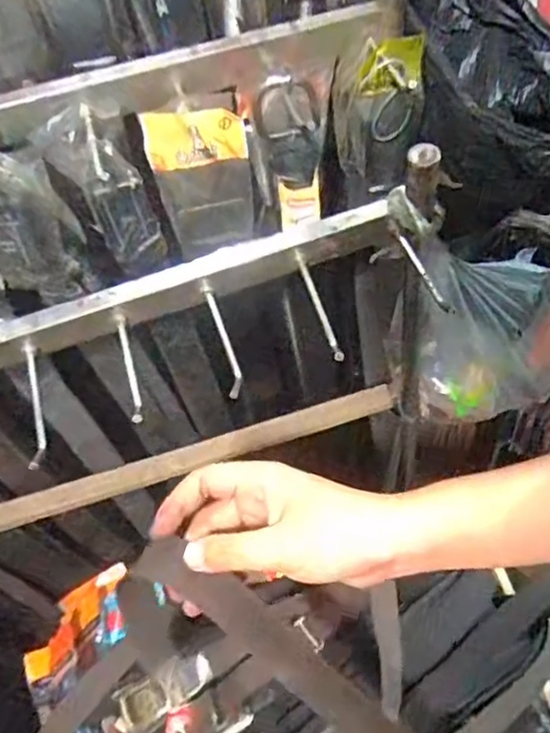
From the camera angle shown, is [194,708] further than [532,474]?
Yes

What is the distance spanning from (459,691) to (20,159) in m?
0.602

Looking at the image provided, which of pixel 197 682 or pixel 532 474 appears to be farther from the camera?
pixel 197 682

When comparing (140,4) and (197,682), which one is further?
(197,682)

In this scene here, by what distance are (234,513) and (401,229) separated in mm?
239

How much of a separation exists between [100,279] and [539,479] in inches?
15.15

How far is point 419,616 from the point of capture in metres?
0.648

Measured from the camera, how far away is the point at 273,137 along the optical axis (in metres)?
0.494

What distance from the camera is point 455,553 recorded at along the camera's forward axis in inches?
15.88

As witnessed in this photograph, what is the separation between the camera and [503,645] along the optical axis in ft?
2.070

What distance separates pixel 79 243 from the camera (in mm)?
526

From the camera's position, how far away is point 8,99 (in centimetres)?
46.1

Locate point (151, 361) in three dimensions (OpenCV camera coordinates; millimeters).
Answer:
(-122, -5, 659)

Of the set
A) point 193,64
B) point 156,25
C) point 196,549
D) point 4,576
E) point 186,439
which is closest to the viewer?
point 196,549

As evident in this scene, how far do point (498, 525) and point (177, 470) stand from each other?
0.399m

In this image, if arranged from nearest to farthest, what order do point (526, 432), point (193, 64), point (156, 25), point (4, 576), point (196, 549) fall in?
point (196, 549), point (193, 64), point (156, 25), point (4, 576), point (526, 432)

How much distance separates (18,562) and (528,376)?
709mm

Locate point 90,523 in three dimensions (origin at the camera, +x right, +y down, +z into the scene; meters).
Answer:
(-0.249, 0.217, 0.910)

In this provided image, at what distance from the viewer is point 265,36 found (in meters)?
0.475

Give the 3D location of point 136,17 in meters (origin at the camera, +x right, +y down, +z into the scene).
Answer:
(-0.109, -0.281, 0.520)

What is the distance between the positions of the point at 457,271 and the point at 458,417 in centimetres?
23.3

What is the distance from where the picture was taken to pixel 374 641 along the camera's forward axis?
63.9 centimetres

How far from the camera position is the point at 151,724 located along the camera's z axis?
0.672 metres
